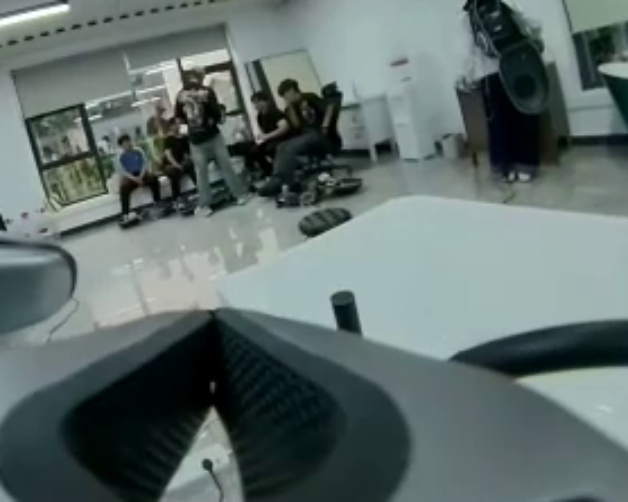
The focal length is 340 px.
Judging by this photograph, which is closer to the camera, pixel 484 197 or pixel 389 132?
pixel 484 197

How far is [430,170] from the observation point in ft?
10.886

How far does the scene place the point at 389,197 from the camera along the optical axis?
2943 mm

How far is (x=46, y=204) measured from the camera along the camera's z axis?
3.695 m

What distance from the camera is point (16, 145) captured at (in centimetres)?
325.3

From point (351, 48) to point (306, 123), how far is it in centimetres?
146.4

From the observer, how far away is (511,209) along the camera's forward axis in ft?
2.994

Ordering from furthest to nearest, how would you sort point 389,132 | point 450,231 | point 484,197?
1. point 389,132
2. point 484,197
3. point 450,231

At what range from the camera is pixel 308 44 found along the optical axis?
184.38 inches

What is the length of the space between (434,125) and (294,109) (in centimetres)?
158.9

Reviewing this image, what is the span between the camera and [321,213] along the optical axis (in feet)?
7.421

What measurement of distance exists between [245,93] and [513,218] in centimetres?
422.7

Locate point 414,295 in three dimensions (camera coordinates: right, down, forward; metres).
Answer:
(0.326, 0.148, 1.183)

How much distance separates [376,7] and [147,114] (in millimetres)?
3309

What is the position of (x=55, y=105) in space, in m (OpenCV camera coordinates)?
(-3.343, -1.739, 3.313)

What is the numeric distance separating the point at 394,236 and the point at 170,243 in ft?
8.144

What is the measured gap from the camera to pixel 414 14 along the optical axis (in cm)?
324.8

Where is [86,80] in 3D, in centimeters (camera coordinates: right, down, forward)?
(-295.7, -213.0, 341.9)

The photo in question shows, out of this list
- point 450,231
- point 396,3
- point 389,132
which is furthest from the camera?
point 389,132

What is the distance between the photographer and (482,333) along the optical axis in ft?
3.511

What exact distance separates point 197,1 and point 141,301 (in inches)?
156.59

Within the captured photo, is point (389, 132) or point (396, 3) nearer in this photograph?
point (396, 3)

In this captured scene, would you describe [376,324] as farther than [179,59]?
No
